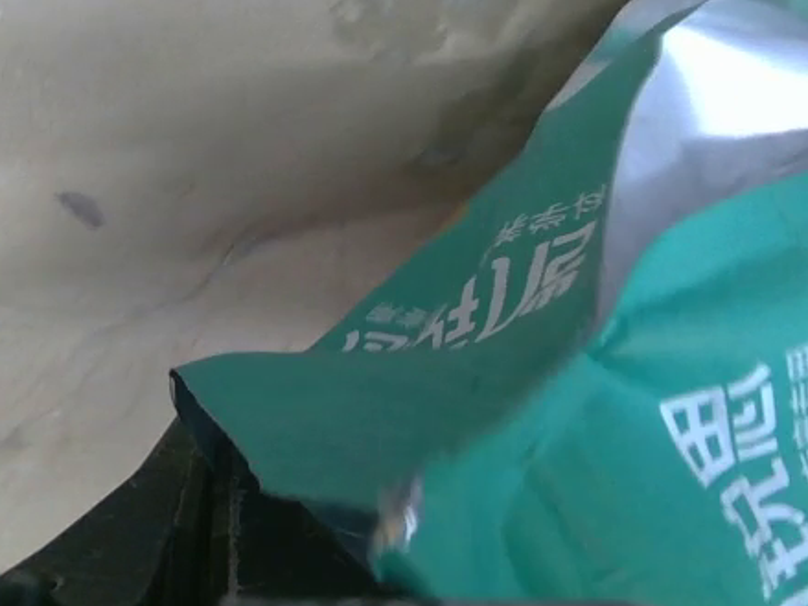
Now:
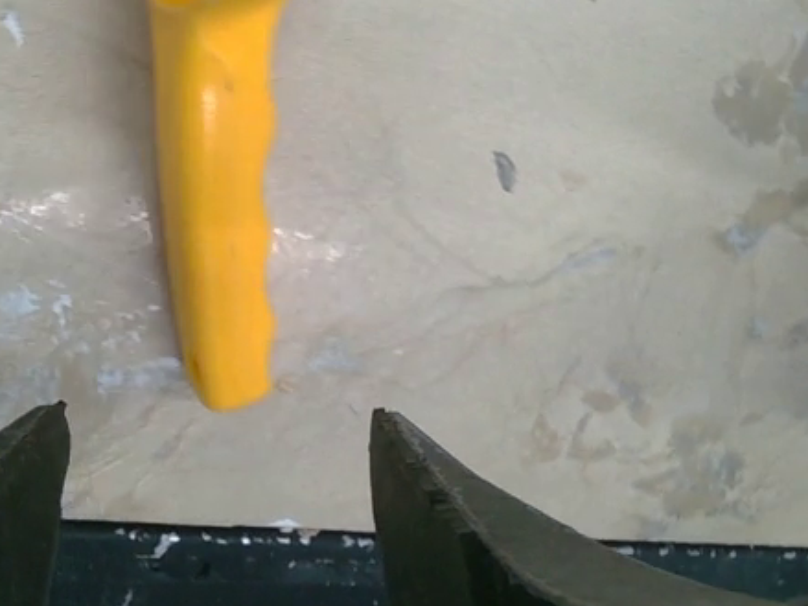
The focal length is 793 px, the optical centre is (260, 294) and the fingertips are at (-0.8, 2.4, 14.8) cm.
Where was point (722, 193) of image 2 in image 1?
[395, 123]
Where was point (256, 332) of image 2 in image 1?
out of view
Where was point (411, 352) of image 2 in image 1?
[72, 408]
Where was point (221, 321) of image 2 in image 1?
out of view
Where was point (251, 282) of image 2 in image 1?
out of view
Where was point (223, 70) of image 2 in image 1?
out of view
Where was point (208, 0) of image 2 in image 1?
out of view
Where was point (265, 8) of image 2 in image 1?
out of view
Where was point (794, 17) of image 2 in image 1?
out of view
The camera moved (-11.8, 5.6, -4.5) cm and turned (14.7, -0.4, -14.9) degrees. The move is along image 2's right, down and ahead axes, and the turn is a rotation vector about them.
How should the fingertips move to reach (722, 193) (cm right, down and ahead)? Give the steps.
Same point in image 1: (395, 123)
Lens distortion: small
Without the rotation = (395, 123) rotated by (-14.7, 0.4, 14.9) degrees = (411, 367)
Parallax in x = 411 - 722 = -311 px
Pixels from centre = 411 - 260 = 151 px
Depth = (focal length * move right - pixels from centre * move ahead) / parallax = (793 * (-11.8) - 151 * (-4.5)) / (-311) = (-9357.4 - (-679.5)) / (-311) = -8677.9 / (-311) = 27.9 cm
Right of the camera: about 16.4 cm
Down from the camera: about -3.6 cm
Offset = (right, down, depth) - fingertips = (16.4, -3.6, 27.9) - (-0.8, 2.4, 14.8) = (17.2, -6.0, 13.1) cm
Would closing now pinch that exact spot? no
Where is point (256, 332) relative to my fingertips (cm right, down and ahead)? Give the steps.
Same point in image 1: out of view, so can't triangulate
Depth by eye: about 21.2 cm
Right of the camera = (x - centre x) * depth / focal length = (256 - 260) * 21.2 / 793 = -0.1 cm
Down from the camera = (y - centre y) * depth / focal length = (332 - 294) * 21.2 / 793 = 1.0 cm
Offset = (right, down, depth) - fingertips = (-0.1, 1.0, 21.2) - (-0.8, 2.4, 14.8) = (0.7, -1.4, 6.4) cm
Would closing now pinch that exact spot? no
